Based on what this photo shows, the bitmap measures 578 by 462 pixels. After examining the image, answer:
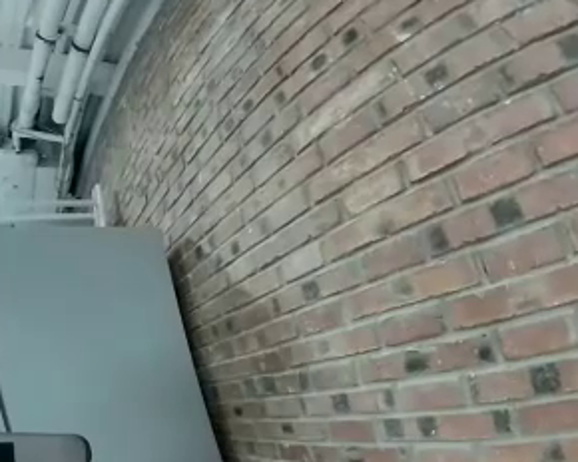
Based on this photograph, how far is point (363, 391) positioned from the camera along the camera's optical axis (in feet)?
1.62

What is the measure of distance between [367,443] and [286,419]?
22.4 centimetres

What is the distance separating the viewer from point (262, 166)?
0.72m

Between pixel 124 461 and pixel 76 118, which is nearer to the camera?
pixel 124 461

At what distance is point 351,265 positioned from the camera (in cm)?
54.2

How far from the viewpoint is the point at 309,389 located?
577 mm

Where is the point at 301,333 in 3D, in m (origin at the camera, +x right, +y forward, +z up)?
(0.029, 0.604, -0.211)

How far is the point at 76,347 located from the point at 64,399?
0.13m

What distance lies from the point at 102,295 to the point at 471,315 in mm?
807

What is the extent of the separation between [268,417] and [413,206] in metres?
0.59

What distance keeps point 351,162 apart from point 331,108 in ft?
0.40

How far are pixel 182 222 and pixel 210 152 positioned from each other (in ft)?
0.80

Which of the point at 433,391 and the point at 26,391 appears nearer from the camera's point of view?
the point at 433,391

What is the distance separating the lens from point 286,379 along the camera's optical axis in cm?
62.5

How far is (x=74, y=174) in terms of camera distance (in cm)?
207.7

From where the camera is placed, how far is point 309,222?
0.61 m

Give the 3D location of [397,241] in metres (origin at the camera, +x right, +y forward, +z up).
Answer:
(0.176, 0.488, -0.013)

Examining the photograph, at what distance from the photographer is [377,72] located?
0.54 meters

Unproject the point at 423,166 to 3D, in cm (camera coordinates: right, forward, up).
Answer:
(20.7, 47.3, 10.8)

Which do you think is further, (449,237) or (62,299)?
(62,299)

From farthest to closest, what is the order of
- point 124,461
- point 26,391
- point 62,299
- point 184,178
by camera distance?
point 184,178 → point 62,299 → point 124,461 → point 26,391

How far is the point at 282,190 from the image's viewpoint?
672 mm

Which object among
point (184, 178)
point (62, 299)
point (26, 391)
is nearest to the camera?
point (26, 391)
